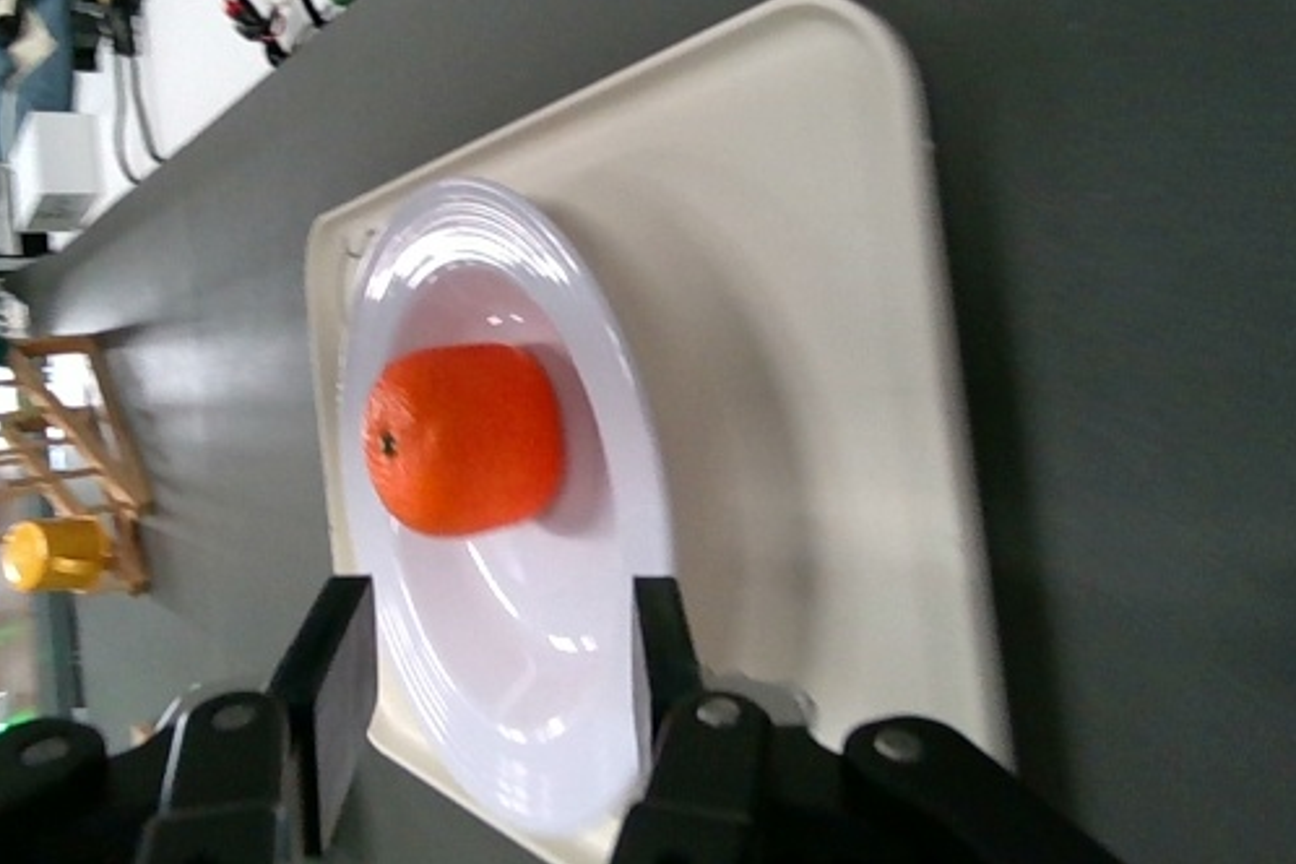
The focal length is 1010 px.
camera frame: the location of the plate at (511,623) relative to the orange at (464,435), as left/right, up/down, forward/back distances? (in inches) Positive means right and down and forward.
[0.5, 3.3, 2.8]
Does the orange at (464,435) have a width smaller than 1 in? Answer yes or no.
No
